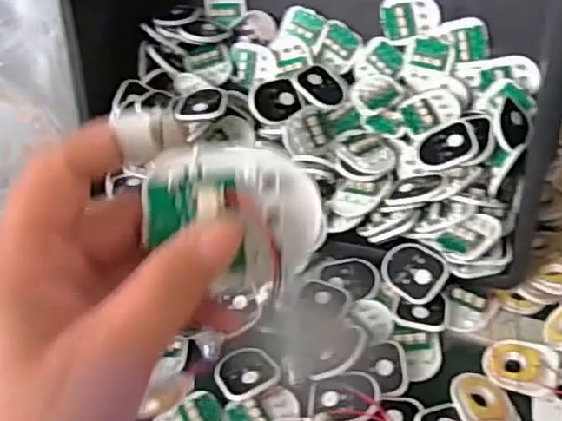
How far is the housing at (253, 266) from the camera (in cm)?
21.6
